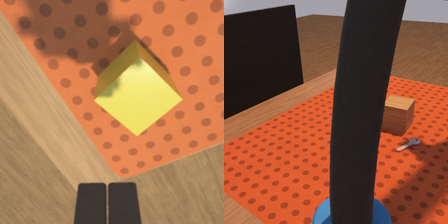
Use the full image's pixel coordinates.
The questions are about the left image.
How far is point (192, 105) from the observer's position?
25.5 centimetres

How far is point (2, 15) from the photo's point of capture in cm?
21.4

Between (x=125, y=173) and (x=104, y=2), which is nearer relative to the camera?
(x=104, y=2)

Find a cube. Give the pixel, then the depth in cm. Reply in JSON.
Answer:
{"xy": [136, 89], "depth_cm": 19.4}

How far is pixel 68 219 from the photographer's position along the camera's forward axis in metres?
1.287

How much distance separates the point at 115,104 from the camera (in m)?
0.200

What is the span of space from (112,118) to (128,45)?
77 millimetres

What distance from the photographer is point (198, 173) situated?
112.7 cm

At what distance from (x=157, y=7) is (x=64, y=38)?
0.272 feet

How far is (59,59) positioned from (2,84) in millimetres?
64

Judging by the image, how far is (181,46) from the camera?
226mm

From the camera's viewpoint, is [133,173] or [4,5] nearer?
[4,5]

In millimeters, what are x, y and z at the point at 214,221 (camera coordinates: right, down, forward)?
(516, 548, 1286)

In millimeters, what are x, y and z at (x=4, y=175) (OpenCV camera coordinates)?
(-480, 285, 1142)

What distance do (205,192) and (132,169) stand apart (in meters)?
1.023

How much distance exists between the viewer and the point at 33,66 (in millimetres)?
236

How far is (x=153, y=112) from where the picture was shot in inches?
8.02
